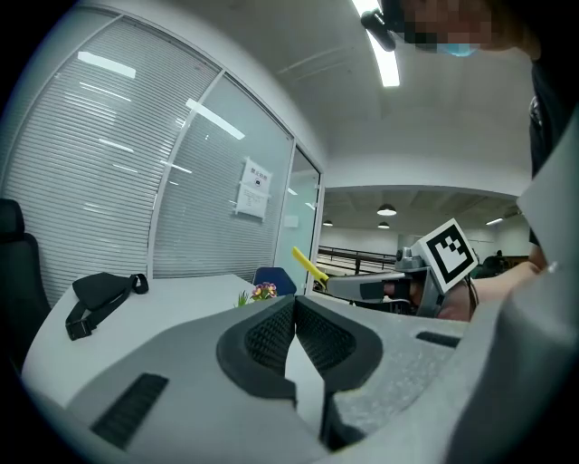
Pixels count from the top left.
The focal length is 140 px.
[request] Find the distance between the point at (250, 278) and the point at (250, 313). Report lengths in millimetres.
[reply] 1208
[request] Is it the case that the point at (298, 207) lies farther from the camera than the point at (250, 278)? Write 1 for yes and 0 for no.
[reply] 1
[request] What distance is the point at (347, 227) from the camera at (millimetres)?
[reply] 5551
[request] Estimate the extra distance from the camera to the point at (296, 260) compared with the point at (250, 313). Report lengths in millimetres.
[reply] 1785
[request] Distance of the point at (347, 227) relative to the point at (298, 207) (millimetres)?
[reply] 4408
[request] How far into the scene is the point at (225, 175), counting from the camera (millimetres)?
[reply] 910
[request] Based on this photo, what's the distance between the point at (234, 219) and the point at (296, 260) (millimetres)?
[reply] 1107
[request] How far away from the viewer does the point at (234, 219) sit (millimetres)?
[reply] 1014
